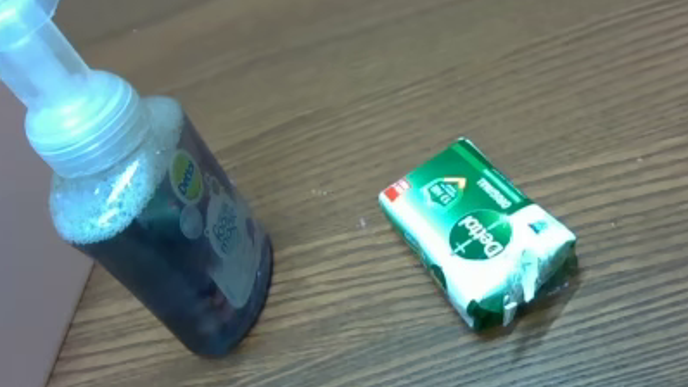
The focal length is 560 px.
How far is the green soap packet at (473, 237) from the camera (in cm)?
24.8
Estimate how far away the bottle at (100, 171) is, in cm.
21.8
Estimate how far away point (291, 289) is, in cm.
29.0
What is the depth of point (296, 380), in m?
0.255
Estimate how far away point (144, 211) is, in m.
0.215
